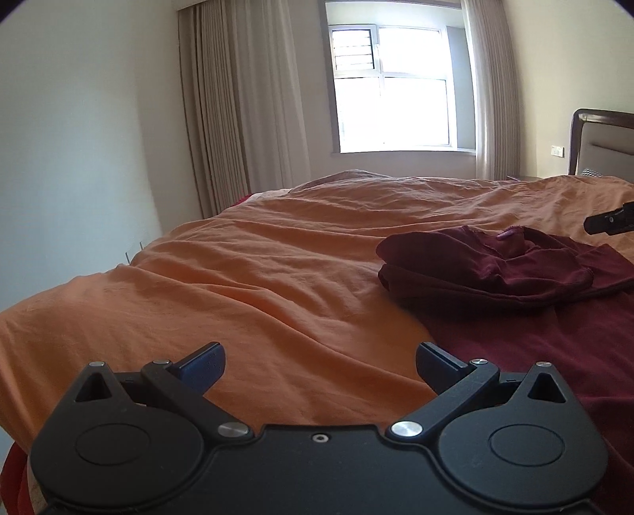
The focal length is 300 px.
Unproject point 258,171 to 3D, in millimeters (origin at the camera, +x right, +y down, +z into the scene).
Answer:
(-582, -974, 2654)

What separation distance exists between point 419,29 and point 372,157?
182.7 cm

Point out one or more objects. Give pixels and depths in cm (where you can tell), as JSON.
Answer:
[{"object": "wall socket", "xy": [557, 151], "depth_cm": 172.2}, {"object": "dark-framed padded headboard", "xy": [602, 143]}, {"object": "orange sheet", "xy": [277, 277], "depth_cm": 36.7}, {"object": "paler curtain", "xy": [491, 91], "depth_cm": 209.2}, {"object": "window", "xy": [392, 91]}]

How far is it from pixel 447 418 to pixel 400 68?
358.2cm

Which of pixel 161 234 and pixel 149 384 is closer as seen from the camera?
pixel 149 384

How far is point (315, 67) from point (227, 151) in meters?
1.156

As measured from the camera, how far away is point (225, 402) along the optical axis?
18.5 centimetres

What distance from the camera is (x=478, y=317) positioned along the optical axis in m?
0.281

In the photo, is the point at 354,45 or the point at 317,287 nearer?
the point at 317,287

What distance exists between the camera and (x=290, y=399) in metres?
0.193

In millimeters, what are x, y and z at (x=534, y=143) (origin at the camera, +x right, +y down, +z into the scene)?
(2033, -1244, 2063)

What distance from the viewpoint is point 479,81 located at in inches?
82.60

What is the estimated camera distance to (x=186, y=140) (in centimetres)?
241.6

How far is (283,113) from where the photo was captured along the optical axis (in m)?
2.382

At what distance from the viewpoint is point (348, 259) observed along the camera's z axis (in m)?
0.457

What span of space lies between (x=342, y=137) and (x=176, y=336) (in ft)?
9.609

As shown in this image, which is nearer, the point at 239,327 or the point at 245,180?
the point at 239,327

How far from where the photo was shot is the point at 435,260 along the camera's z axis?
316 millimetres
